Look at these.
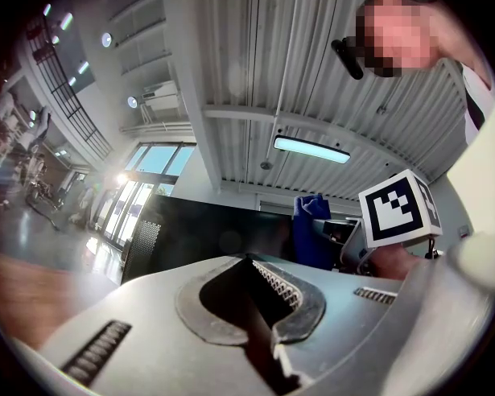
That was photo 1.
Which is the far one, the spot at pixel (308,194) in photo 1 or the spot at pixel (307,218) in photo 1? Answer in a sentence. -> Of the spot at pixel (308,194) in photo 1 and the spot at pixel (307,218) in photo 1, the one farther from the camera is the spot at pixel (308,194) in photo 1.
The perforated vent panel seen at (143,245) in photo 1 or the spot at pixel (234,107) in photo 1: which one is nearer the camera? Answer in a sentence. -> Of the perforated vent panel seen at (143,245) in photo 1 and the spot at pixel (234,107) in photo 1, the lower depth value goes to the perforated vent panel seen at (143,245) in photo 1.
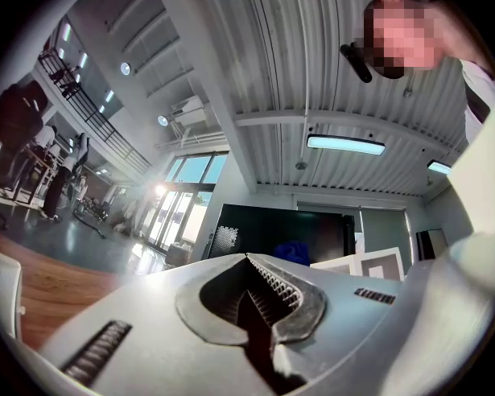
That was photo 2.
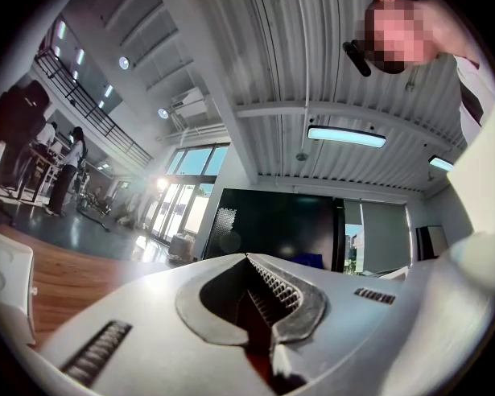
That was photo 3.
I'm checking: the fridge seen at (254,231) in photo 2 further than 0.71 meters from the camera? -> No.
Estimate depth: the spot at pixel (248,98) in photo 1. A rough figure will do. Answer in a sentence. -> Along the camera's viewing axis, the spot at pixel (248,98) in photo 1 is 1.4 meters out.
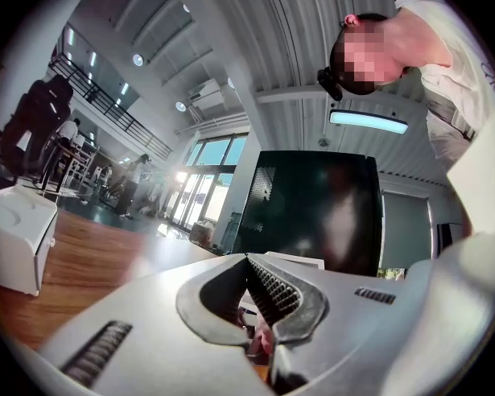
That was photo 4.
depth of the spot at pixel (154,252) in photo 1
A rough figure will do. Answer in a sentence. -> In camera coordinates, the spot at pixel (154,252) in photo 1 has a depth of 0.2 meters.
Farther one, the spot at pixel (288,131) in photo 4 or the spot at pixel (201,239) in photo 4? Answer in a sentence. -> Comparing how far the spot at pixel (288,131) in photo 4 and the spot at pixel (201,239) in photo 4 are from the camera, the farther is the spot at pixel (201,239) in photo 4.
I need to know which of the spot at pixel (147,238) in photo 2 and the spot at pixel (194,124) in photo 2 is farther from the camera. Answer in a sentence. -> Given the spot at pixel (147,238) in photo 2 and the spot at pixel (194,124) in photo 2, the farther one from the lens is the spot at pixel (194,124) in photo 2.
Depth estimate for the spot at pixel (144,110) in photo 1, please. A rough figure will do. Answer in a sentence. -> The spot at pixel (144,110) in photo 1 appears at a camera distance of 3.6 meters.
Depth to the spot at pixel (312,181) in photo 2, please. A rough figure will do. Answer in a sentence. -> Relative to the camera, the spot at pixel (312,181) in photo 2 sits at a depth of 2.8 meters.
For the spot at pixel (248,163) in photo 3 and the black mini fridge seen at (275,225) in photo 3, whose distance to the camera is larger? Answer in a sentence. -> Measured from the camera, the farther of the spot at pixel (248,163) in photo 3 and the black mini fridge seen at (275,225) in photo 3 is the spot at pixel (248,163) in photo 3.
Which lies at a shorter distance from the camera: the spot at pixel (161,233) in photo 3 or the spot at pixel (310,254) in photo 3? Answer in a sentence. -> Of the spot at pixel (161,233) in photo 3 and the spot at pixel (310,254) in photo 3, nearest the camera position is the spot at pixel (310,254) in photo 3.
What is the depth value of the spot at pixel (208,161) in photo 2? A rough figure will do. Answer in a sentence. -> Seen from the camera, the spot at pixel (208,161) in photo 2 lies at a depth of 5.1 meters.
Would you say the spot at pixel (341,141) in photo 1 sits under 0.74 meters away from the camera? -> No.
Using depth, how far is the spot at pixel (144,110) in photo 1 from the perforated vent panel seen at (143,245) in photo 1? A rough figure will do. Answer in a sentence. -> The actual distance between the spot at pixel (144,110) in photo 1 and the perforated vent panel seen at (143,245) in photo 1 is close to 6.7 meters.
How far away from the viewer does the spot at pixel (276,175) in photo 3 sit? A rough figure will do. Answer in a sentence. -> Measured from the camera, the spot at pixel (276,175) in photo 3 is 3.2 meters away.
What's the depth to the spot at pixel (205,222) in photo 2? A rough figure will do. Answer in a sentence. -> Relative to the camera, the spot at pixel (205,222) in photo 2 sits at a depth of 3.2 meters.
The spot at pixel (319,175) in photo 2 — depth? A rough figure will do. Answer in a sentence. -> The distance from the camera to the spot at pixel (319,175) in photo 2 is 2.5 meters.
